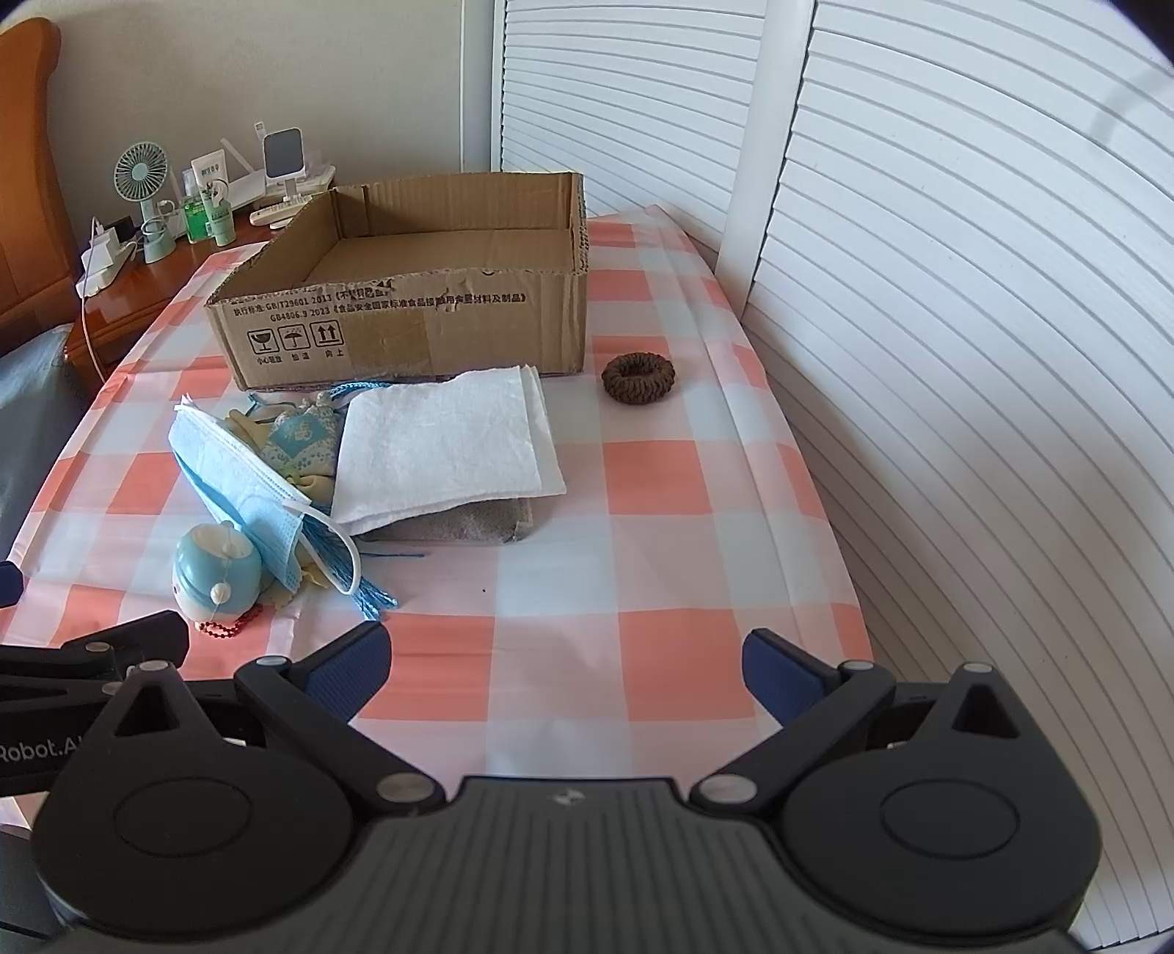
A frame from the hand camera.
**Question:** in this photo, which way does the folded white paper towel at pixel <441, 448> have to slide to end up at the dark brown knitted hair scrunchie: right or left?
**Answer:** right

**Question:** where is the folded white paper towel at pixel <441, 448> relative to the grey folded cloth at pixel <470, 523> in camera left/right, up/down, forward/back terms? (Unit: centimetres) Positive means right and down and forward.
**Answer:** -1.3, -3.7, -0.9

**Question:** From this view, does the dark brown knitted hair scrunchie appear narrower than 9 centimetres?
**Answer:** Yes.

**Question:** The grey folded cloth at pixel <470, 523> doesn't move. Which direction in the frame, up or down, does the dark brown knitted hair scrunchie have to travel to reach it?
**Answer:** down

